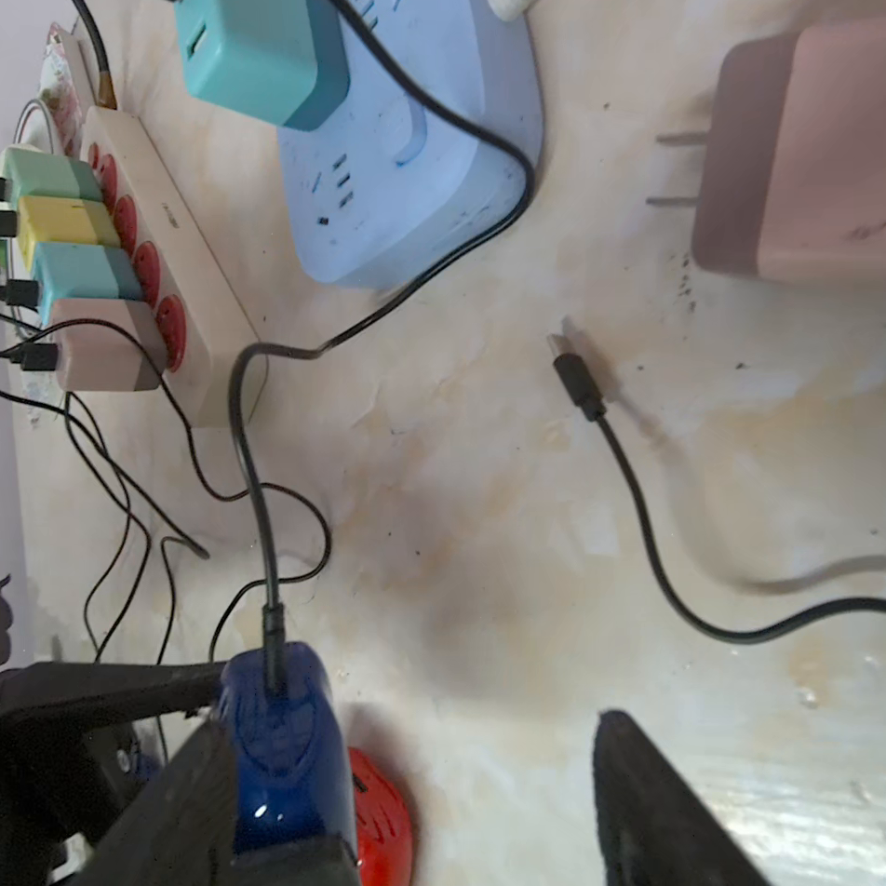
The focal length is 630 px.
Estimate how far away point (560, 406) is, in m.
0.184
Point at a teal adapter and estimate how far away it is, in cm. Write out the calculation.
Pixel: (259, 44)
Opposite edges: (175, 11), (346, 55)
Size in the image = √((346 - 175)² + (55 - 11)²) = 177 px
Real size ≈ 5.2 cm
Depth = focal length × real size / size in the image = 630 × 5.2 / 177 = 18.5 cm
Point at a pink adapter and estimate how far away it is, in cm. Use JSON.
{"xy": [879, 141], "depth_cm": 10.6}
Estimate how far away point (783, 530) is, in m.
0.141
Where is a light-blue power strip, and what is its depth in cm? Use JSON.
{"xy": [412, 114], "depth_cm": 18.0}
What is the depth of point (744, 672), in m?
0.148
